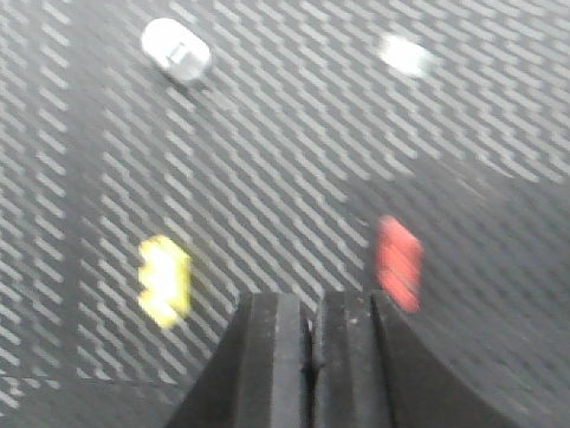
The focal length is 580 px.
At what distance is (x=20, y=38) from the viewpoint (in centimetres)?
42.4

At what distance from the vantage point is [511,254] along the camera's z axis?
396mm

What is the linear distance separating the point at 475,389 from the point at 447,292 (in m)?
0.07

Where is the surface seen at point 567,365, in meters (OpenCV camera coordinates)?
(0.191, 0.103, 0.397)

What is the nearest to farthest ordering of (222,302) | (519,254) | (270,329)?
(270,329) → (519,254) → (222,302)

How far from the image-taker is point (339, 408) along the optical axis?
8.0cm

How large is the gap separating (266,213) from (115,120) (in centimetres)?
12.8

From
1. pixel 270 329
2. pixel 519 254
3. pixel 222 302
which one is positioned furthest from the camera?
pixel 222 302

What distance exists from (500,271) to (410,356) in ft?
1.10

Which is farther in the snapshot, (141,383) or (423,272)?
(141,383)

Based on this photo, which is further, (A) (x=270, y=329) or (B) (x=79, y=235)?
(B) (x=79, y=235)

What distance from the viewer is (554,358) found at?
39.8 centimetres

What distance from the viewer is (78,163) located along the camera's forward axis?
42.8 cm

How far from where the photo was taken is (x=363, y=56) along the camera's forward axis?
399mm

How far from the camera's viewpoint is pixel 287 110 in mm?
409

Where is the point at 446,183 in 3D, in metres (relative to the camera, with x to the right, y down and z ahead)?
(0.111, -0.021, 0.399)

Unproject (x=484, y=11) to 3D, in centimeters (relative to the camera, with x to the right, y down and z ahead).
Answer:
(13.5, -13.8, 38.6)

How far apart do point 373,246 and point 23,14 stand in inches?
11.78

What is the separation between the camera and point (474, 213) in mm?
397

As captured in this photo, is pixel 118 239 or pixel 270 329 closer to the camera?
pixel 270 329

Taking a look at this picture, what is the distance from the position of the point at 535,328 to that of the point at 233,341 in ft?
1.17

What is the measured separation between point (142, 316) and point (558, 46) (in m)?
0.35

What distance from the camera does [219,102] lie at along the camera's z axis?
1.358 ft
